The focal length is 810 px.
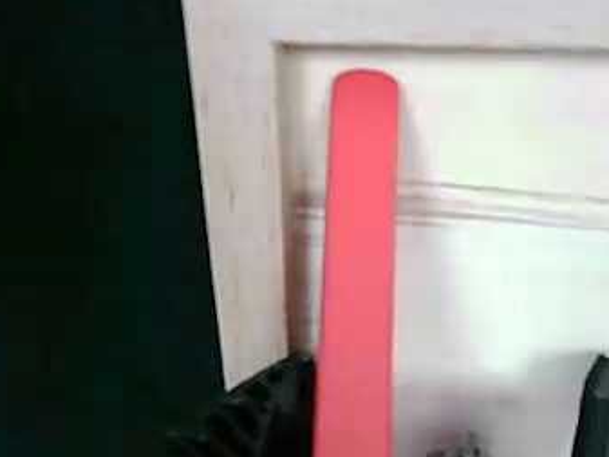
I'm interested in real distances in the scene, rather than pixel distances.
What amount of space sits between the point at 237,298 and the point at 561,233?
0.047m

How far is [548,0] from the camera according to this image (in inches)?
3.59

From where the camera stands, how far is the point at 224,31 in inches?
3.94

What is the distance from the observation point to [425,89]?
102 millimetres

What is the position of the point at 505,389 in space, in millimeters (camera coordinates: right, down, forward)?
(31, 25, 121)

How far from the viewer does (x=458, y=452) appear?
12.9cm

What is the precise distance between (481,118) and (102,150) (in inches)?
2.03

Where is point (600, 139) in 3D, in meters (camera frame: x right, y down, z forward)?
(0.037, -0.011, 0.100)

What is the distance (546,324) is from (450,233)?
0.066ft

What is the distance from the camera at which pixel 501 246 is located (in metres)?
0.110

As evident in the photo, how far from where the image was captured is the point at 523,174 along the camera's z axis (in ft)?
0.343

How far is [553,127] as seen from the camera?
10.1 centimetres

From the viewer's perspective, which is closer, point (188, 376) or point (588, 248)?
point (588, 248)

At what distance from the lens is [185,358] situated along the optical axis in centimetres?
13.2

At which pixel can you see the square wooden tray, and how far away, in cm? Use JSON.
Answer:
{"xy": [230, 176], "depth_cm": 10.9}

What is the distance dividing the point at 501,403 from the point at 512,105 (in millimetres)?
48

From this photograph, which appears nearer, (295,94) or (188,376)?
(295,94)
